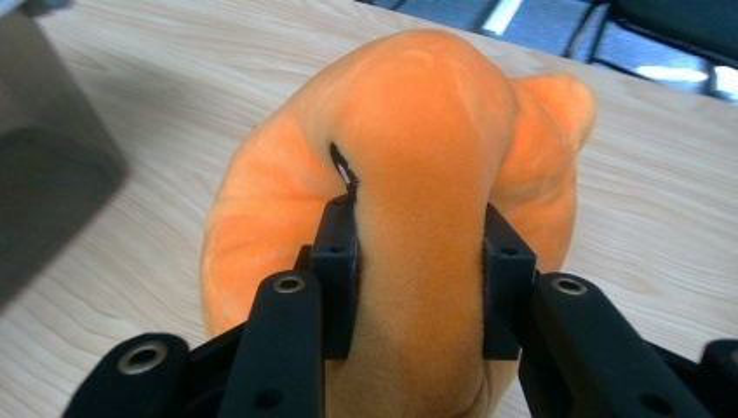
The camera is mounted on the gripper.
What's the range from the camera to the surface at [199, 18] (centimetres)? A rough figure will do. 37cm.
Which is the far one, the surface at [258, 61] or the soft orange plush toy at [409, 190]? The surface at [258, 61].
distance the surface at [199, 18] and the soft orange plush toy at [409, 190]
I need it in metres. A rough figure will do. 0.39m.
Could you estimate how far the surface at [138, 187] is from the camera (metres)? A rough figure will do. 0.25m.
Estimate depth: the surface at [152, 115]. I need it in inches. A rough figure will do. 11in.
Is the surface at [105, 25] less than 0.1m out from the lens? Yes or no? No.
